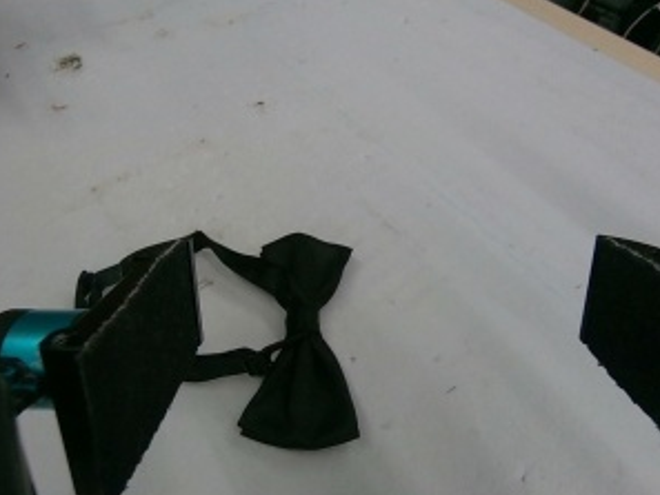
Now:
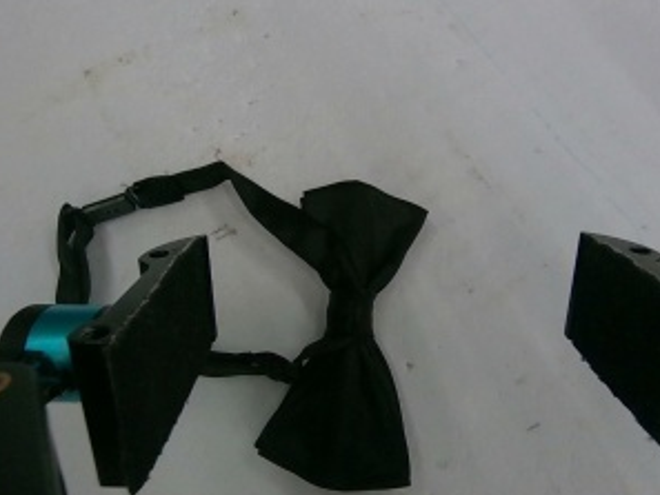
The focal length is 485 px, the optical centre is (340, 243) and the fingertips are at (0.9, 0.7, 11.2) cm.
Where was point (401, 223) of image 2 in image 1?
[333, 258]
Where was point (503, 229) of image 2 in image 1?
[410, 259]
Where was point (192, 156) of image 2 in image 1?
[176, 235]
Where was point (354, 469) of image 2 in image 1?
[313, 431]
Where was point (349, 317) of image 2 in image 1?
[300, 319]
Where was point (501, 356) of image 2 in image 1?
[420, 344]
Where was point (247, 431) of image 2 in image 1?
[230, 421]
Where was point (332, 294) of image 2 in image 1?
[287, 311]
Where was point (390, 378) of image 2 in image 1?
[337, 364]
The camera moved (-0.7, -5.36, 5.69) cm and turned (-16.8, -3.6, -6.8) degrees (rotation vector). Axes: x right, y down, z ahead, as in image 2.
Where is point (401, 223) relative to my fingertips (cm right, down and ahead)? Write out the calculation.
Same point in image 1: (333, 258)
Lens distortion: small
Corrected for the turn = (333, 258) rotated by (16.8, 3.6, 6.8) degrees = (371, 114)
Parallax in y = 114 - 223 = -109 px
Pixels from centre = 114 - 243 = -129 px
Depth = (focal length * move down - pixels from centre * move ahead) / parallax = (485 * (-5.36) - (-129) * 5.69) / (-109) = (-2599.6 - (-734.01)) / (-109) = -1865.59 / (-109) = 17.1 cm
Right of the camera = (x - centre x) * depth / focal length = (401 - 340) * 17.1 / 485 = 2.2 cm
Down from the camera = (y - centre y) * depth / focal length = (223 - 243) * 17.1 / 485 = -0.7 cm
Offset = (right, down, depth) - fingertips = (2.2, -0.7, 17.1) - (0.9, 0.7, 11.2) = (1.3, -1.4, 5.9) cm
Between the fingers? no
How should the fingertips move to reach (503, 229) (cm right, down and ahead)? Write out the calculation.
Same point in image 1: (410, 259)
Lens distortion: small
Corrected for the turn = (410, 259) rotated by (16.8, 3.6, 6.8) degrees = (451, 124)
Parallax in y = 124 - 229 = -105 px
Pixels from centre = 124 - 243 = -119 px
Depth = (focal length * move down - pixels from centre * move ahead) / parallax = (485 * (-5.36) - (-119) * 5.69) / (-105) = (-2599.6 - (-677.11)) / (-105) = -1922.49 / (-105) = 18.3 cm
Right of the camera = (x - centre x) * depth / focal length = (503 - 340) * 18.3 / 485 = 6.2 cm
Down from the camera = (y - centre y) * depth / focal length = (229 - 243) * 18.3 / 485 = -0.5 cm
Offset = (right, down, depth) - fingertips = (6.2, -0.5, 18.3) - (0.9, 0.7, 11.2) = (5.3, -1.2, 7.1) cm
Between the fingers? no
